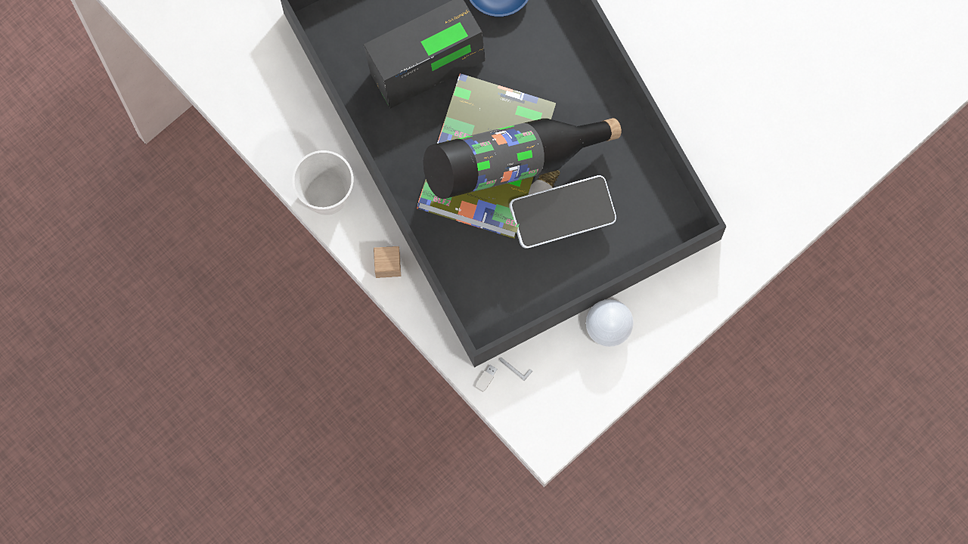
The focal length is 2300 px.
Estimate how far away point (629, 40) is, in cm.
336.5
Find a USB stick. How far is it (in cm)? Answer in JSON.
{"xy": [485, 378], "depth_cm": 323.6}
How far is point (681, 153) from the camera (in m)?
3.246
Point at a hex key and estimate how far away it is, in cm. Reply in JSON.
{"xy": [515, 370], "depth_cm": 324.3}
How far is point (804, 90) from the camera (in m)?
3.346
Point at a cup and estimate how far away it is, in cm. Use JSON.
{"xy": [323, 181], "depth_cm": 331.0}
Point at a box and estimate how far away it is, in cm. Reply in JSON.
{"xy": [425, 52], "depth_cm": 324.7}
